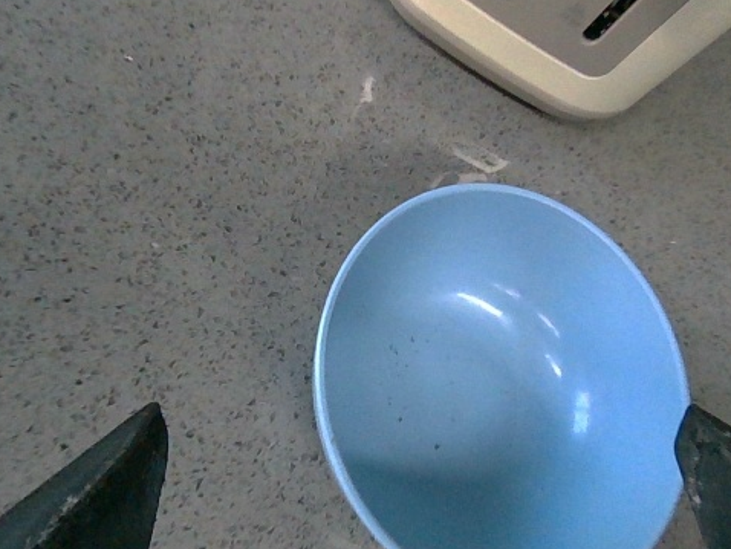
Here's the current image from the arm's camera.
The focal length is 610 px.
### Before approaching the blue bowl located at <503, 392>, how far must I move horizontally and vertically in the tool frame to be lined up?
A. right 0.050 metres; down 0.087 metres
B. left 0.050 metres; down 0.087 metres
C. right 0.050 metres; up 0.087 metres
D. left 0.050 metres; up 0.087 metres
A

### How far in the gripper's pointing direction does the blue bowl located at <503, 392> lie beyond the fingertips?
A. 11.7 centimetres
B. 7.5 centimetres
A

